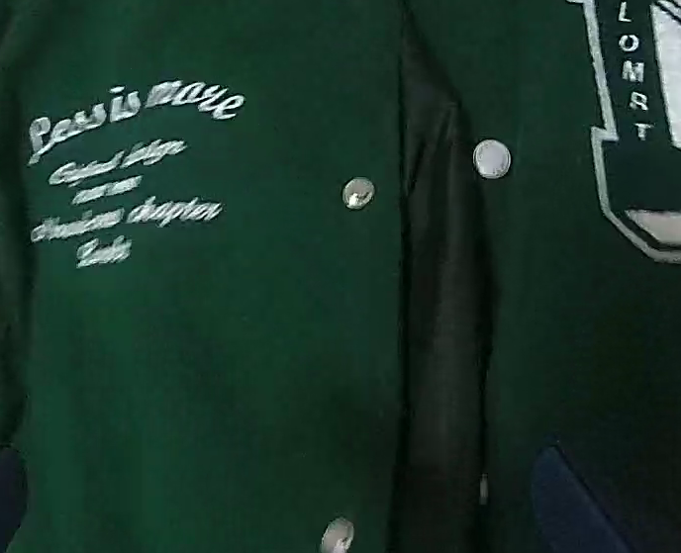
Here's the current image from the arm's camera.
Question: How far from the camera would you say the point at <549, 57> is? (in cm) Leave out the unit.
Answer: 20.6

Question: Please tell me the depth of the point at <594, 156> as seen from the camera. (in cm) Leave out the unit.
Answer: 19.6

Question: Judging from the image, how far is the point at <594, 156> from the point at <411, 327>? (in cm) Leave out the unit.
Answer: 8.8

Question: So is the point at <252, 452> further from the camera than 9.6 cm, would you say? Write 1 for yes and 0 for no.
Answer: 1

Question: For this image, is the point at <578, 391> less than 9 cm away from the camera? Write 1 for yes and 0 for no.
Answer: 0

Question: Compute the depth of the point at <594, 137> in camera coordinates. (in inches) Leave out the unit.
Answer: 7.8

